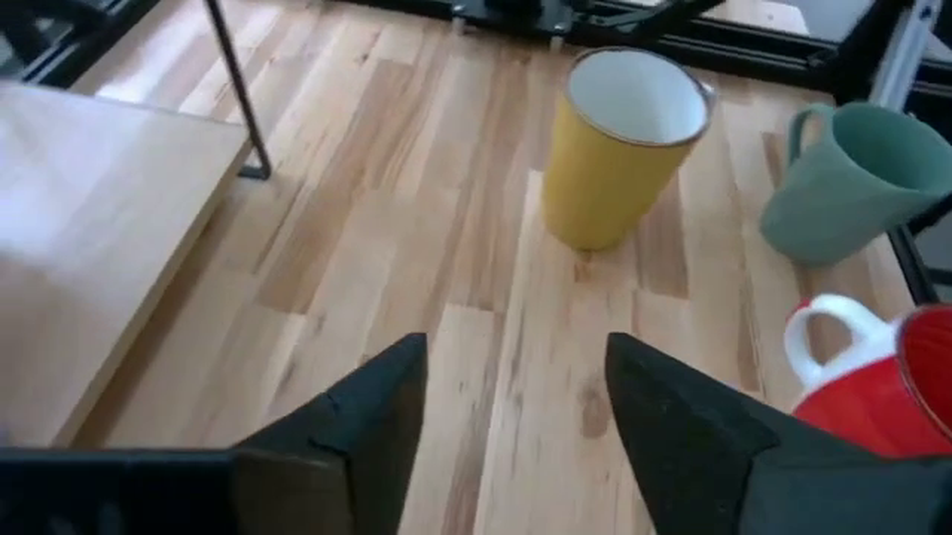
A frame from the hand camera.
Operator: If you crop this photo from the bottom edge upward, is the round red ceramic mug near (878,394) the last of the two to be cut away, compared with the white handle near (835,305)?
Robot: no
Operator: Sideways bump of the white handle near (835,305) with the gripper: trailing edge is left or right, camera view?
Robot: left
